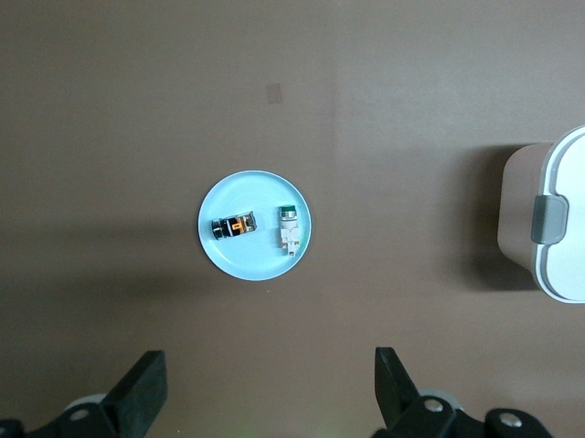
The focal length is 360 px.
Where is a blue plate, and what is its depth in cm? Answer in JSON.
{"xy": [248, 261], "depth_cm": 60.7}
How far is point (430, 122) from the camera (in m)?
0.576
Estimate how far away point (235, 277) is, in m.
0.614
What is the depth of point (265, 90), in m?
0.560
